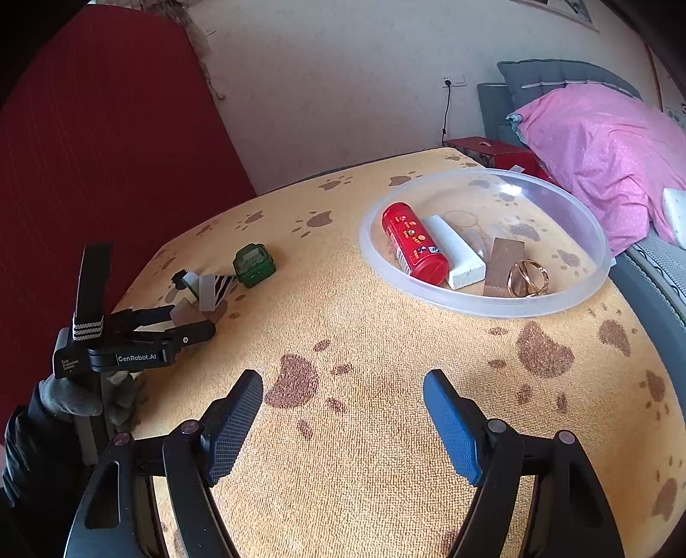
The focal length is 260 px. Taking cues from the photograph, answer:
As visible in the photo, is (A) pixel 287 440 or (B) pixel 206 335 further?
(B) pixel 206 335

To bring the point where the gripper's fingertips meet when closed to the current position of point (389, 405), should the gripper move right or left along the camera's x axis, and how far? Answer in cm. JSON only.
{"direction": "right", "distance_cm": 2.5}

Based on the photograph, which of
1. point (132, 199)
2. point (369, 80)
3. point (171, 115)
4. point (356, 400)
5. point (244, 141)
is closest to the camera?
point (356, 400)

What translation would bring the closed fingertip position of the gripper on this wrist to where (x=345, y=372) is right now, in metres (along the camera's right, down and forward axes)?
(0.000, 0.009, 0.040)

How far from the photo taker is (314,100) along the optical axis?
3.948 feet

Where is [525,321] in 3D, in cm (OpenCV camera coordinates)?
(12.4, 1.3, 15.1)

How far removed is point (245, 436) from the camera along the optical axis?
88 millimetres

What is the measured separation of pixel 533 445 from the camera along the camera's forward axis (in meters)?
0.061

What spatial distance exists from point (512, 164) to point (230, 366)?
133.5 centimetres

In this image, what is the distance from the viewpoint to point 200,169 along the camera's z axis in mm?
944

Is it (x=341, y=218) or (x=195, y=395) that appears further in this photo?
(x=341, y=218)

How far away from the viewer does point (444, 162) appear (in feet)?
1.293

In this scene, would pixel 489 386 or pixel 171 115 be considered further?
pixel 171 115

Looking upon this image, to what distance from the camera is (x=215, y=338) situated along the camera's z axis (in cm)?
23.5

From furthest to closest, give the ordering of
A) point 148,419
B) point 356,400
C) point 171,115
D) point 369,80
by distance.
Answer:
point 369,80 > point 171,115 > point 148,419 > point 356,400

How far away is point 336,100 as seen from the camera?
1209 mm

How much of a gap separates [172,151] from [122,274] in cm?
59.3

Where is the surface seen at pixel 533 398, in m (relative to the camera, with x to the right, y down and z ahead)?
(0.106, 0.054, 0.114)

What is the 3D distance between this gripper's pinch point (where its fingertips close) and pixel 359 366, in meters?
0.041

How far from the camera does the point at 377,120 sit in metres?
1.290

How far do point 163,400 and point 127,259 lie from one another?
1.793ft

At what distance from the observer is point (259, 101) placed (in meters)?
1.177

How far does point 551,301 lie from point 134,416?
360 mm

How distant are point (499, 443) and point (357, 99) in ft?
5.482

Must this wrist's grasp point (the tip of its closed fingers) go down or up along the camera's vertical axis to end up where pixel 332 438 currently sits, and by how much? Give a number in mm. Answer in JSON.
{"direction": "down", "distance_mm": 42}

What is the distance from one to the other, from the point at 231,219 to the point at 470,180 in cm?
44.7

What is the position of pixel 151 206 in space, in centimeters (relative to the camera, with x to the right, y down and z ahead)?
(-60.8, -30.5, 63.1)
